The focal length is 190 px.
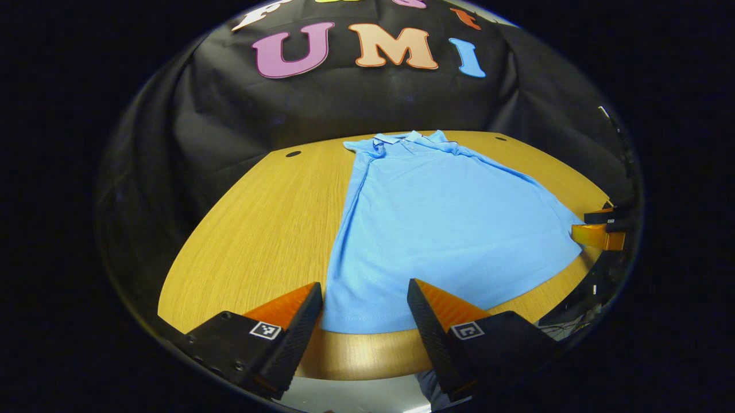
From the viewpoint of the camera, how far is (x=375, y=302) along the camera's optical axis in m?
0.140

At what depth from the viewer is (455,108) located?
0.584m

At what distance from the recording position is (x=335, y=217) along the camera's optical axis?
24.2 cm

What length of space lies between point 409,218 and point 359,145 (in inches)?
13.55

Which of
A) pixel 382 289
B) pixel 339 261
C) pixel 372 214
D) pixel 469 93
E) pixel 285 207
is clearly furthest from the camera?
pixel 469 93

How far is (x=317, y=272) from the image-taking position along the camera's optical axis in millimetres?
169

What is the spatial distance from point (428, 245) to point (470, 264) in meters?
0.052

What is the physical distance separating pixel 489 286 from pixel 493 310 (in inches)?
1.14

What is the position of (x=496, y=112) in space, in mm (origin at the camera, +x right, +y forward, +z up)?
(626, 597, 534)

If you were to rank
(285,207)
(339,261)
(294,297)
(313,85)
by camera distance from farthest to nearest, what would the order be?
(313,85)
(285,207)
(339,261)
(294,297)

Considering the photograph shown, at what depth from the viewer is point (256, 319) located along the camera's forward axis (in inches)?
3.00

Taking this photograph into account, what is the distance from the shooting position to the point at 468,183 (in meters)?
0.279

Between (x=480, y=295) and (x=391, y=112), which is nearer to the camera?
(x=480, y=295)

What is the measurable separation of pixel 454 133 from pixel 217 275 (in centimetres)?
81.7

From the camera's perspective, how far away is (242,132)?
515mm

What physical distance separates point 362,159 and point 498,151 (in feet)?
1.369

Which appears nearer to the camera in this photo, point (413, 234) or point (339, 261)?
point (339, 261)

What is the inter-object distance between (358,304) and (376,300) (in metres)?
0.017

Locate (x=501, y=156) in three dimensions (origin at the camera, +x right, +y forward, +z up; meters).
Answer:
(0.368, 0.387, 0.166)

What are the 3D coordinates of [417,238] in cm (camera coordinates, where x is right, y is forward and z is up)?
(5.6, 19.7, -3.7)

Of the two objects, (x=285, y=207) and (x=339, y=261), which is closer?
(x=339, y=261)

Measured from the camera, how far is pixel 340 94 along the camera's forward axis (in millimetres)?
514

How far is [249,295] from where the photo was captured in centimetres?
14.3
